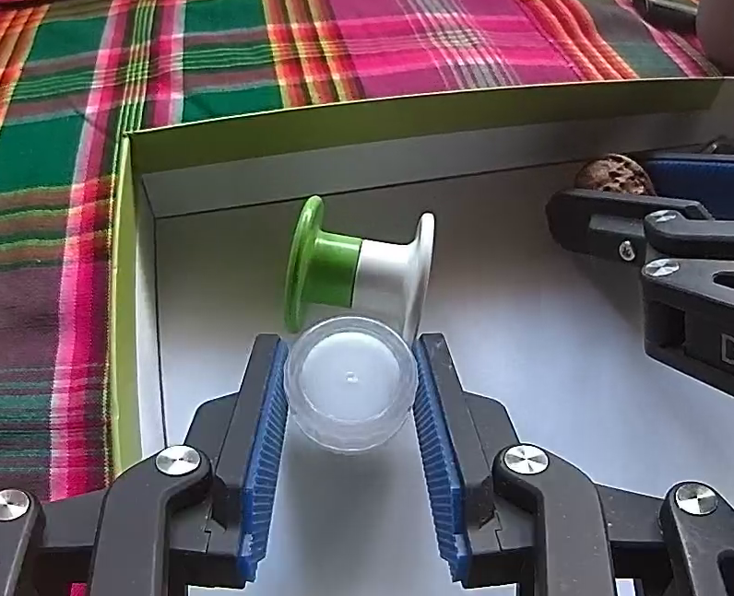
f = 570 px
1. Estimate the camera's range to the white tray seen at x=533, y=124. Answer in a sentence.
I'd say 16.5 centimetres.
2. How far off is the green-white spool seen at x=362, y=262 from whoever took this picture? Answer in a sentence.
I'd say 12.8 centimetres.
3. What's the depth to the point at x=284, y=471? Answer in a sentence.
The point at x=284, y=471 sits about 12.8 centimetres away.
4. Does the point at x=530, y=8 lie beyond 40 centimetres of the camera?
no
